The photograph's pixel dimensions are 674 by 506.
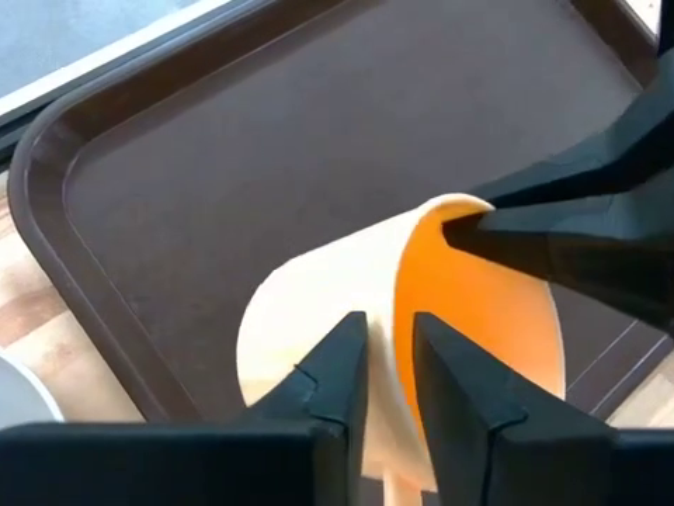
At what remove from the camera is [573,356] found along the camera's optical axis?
11.87 inches

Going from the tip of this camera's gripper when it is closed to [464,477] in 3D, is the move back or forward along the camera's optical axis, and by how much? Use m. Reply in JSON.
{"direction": "back", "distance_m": 0.038}

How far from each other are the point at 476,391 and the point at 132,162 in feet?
0.926

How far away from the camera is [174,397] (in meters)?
0.259

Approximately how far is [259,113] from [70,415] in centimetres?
21.7

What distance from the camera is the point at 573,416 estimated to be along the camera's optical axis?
0.194 ft

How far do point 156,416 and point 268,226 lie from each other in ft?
0.418

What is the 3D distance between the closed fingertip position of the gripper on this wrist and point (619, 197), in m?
0.073

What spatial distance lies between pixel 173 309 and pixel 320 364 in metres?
0.221

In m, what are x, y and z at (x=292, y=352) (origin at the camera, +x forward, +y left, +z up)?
(0.129, 0.012, -0.028)

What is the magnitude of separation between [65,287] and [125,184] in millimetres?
73

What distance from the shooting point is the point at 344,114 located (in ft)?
1.053

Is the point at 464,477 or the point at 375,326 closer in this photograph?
the point at 464,477

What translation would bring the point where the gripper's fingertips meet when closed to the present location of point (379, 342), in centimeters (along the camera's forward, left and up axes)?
(-0.8, 0.5, 0.0)

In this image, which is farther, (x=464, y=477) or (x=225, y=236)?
(x=225, y=236)

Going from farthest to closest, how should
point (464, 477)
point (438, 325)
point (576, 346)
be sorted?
point (576, 346)
point (438, 325)
point (464, 477)

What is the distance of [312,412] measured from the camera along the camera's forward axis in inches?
2.41

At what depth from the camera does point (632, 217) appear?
0.379 feet

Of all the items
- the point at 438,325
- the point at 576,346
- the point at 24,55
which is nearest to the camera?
the point at 438,325

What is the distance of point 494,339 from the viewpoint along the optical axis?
0.165 metres

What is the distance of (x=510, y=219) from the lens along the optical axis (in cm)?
13.9

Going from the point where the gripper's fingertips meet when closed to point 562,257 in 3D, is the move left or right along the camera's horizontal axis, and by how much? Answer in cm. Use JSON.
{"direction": "right", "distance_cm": 5.3}

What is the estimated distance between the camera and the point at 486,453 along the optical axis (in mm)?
62

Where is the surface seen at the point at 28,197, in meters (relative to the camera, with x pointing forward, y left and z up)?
(0.262, 0.174, 0.031)

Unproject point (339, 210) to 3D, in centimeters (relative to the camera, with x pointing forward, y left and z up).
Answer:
(30.4, -0.2, 2.8)

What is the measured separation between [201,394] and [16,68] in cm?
123.9

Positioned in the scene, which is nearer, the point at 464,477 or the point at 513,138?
the point at 464,477
